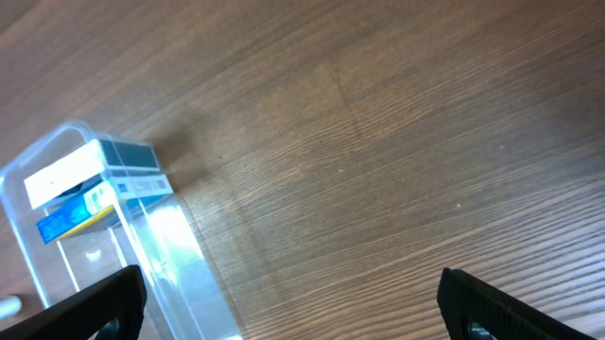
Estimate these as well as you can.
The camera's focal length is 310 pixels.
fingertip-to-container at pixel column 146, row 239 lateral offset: left: 0.158 metres
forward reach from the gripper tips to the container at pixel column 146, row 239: 0.180 metres
